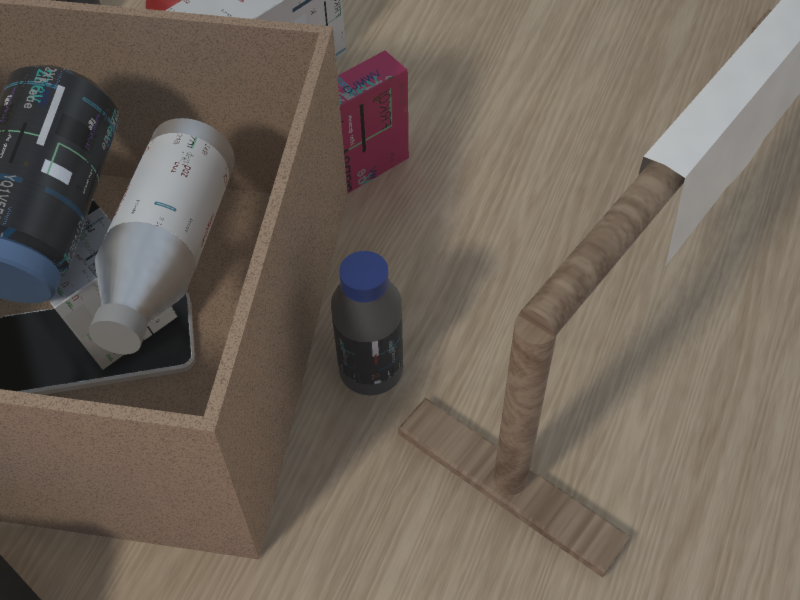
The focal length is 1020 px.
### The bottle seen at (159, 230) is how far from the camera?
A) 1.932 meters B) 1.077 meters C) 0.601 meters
C

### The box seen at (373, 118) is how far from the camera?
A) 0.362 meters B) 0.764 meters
B

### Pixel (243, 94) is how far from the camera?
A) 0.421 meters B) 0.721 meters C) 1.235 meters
B

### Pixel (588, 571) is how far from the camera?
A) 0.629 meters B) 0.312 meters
A

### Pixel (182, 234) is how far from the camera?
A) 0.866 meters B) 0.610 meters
B

